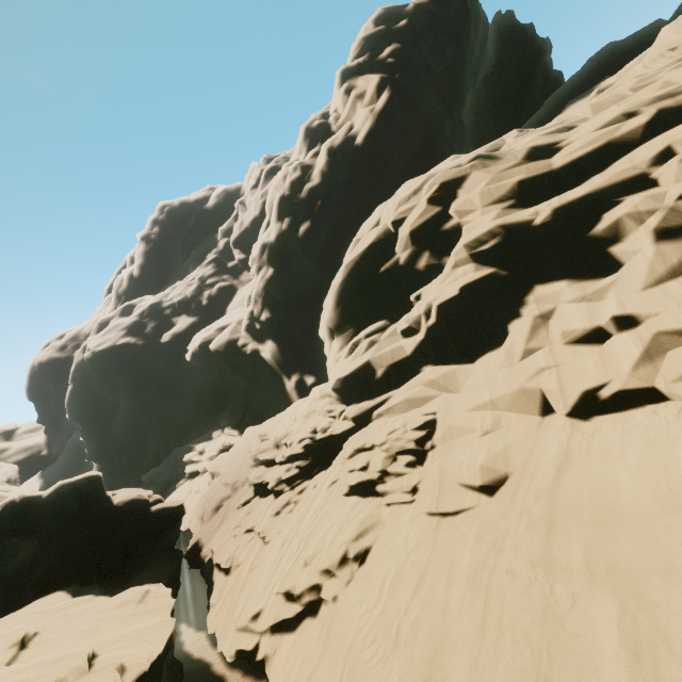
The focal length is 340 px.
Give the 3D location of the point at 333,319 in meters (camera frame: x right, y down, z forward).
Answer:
(-0.51, -1.40, 21.84)

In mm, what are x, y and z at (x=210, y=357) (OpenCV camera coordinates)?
(-17346, 2195, 45312)

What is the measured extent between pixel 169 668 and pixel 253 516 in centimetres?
618

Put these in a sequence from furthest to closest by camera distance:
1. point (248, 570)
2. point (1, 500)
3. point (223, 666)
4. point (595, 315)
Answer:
1. point (223, 666)
2. point (1, 500)
3. point (248, 570)
4. point (595, 315)

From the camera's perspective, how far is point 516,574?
22.9 feet

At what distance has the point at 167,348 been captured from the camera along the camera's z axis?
53562mm

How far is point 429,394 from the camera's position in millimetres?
14977

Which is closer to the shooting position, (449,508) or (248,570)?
(449,508)

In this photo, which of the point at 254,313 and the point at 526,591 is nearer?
the point at 526,591

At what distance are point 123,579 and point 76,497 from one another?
15.1 ft

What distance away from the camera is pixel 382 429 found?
596 inches

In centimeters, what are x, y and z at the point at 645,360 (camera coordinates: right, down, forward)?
(782, 51, 877)

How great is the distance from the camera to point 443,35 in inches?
1416

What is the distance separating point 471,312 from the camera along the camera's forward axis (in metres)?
14.3

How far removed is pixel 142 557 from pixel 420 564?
16786mm

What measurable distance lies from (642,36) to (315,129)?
96.0 feet

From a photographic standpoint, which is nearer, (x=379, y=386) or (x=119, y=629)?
(x=119, y=629)

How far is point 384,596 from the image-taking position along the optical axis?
9266mm

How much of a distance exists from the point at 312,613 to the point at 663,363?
12341 mm

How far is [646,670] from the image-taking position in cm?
444

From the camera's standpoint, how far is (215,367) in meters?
44.2

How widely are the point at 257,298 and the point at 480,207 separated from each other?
31763 mm

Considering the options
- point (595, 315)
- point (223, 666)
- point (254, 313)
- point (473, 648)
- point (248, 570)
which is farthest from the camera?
point (254, 313)
